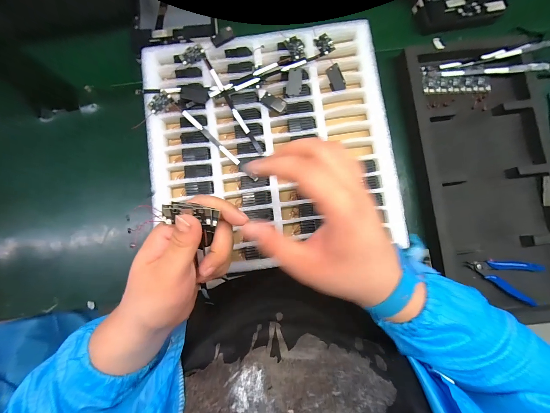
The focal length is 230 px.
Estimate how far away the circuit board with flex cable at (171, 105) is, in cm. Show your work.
Edge pixels: (148, 107), (257, 177)
True size ≈ 18.7 cm
Size in pixels = sqrt((257 - 148)^2 + (177 - 107)^2) = 130 px
Depth = focal length * true size / size in pixels = 230 * 18.7 / 130 = 33.1 cm
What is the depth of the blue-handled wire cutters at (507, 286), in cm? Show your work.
Edge pixels: (466, 262), (537, 305)
True size ≈ 13.4 cm
Size in pixels = sqrt((537 - 466)^2 + (305 - 262)^2) = 83 px
Depth = focal length * true size / size in pixels = 230 * 13.4 / 83 = 37.1 cm
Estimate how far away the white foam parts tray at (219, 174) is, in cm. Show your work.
Edge pixels: (146, 132), (390, 132)
True size ≈ 34.8 cm
Size in pixels = 390 - 146 = 244 px
Depth = focal length * true size / size in pixels = 230 * 34.8 / 244 = 32.8 cm
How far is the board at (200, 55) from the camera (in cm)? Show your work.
Edge pixels: (181, 54), (264, 152)
True size ≈ 18.4 cm
Size in pixels = sqrt((264 - 181)^2 + (152 - 54)^2) = 128 px
Depth = focal length * true size / size in pixels = 230 * 18.4 / 128 = 33.1 cm
